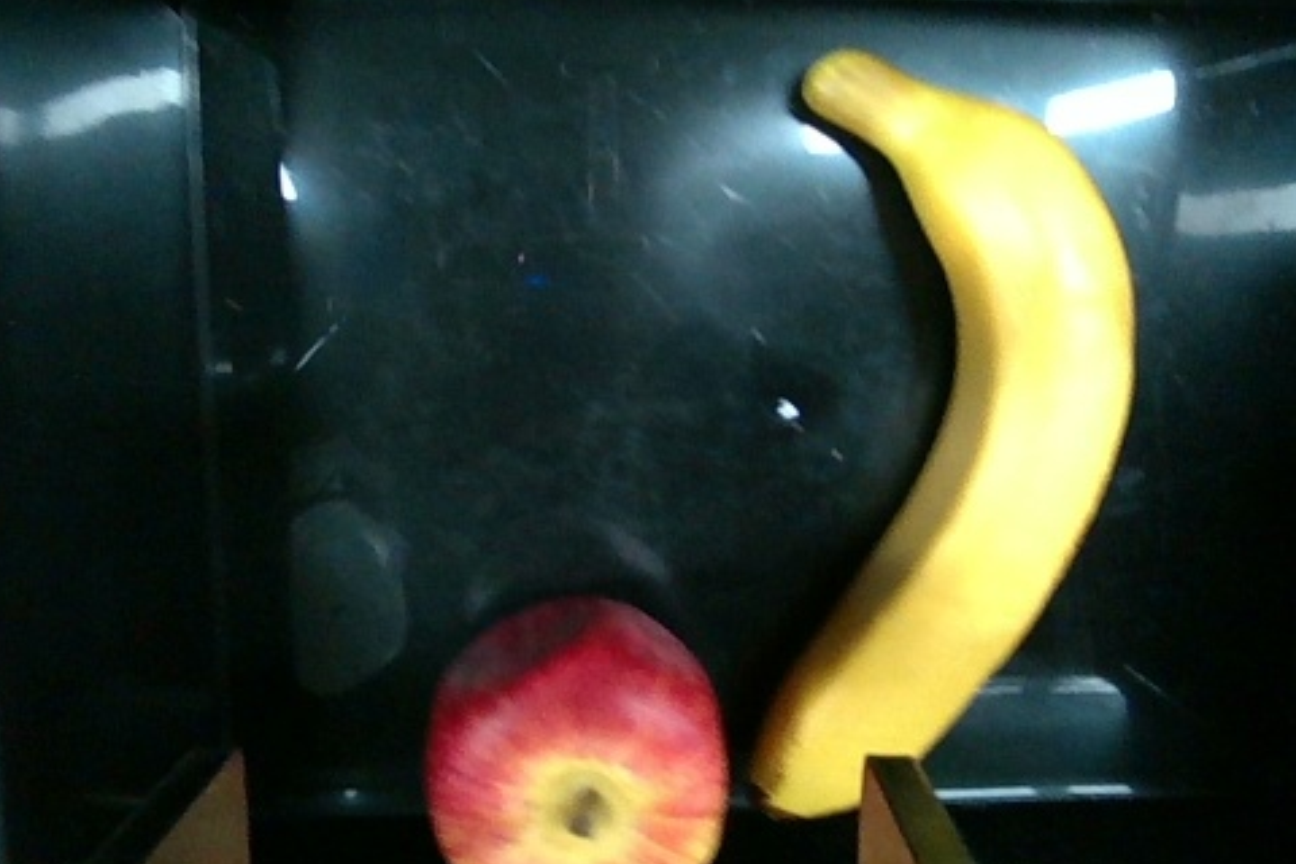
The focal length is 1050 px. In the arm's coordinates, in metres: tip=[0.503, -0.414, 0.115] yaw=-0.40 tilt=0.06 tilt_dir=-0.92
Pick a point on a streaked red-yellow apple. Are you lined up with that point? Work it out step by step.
Streaked red-yellow apple: pixel (576, 768)
Spot straight below the gripper: (556, 681)
Error right in the picture: about 0.003 m
Error up in the picture: about -0.018 m
Picture right, in the arm's axes = (cos(yaw), sin(yaw)) = (cos(-0.40), sin(-0.40)) = (0.921, -0.389)
Picture up, in the arm's axes = (-sin(yaw), cos(yaw)) = (0.389, 0.921)
Move = error right * picture right + error up * picture up = 0.003 * (0.921, -0.389) + (-0.018) * (0.389, 0.921) = (-0.004, -0.018) m
New position = tip + move = (0.503, -0.414) + (-0.004, -0.018) = (0.499, -0.432) m
Distance to move = sqrt((-0.004)^2 + (-0.018)^2) = 0.018 m
Lined up (within 0.02 m)? 0.018 < 0.02, so yes
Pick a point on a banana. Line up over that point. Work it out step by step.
Banana: pixel (978, 460)
Spot straight below the gripper: (556, 681)
Error right in the picture: about 0.099 m
Error up in the picture: about 0.041 m
Picture right, in the arm's axes = (cos(yaw), sin(yaw)) = (cos(-0.40), sin(-0.40)) = (0.921, -0.389)
Picture up, in the arm's axes = (-sin(yaw), cos(yaw)) = (0.389, 0.921)
Move = error right * picture right + error up * picture up = 0.099 * (0.921, -0.389) + 0.041 * (0.389, 0.921) = (0.107, -0.001) m
New position = tip + move = (0.503, -0.414) + (0.107, -0.001) = (0.610, -0.415) m
Distance to move = sqrt(0.107^2 + (-0.001)^2) = 0.107 m
Already lined up (within 0.02 m)? 0.107 >= 0.02, so no
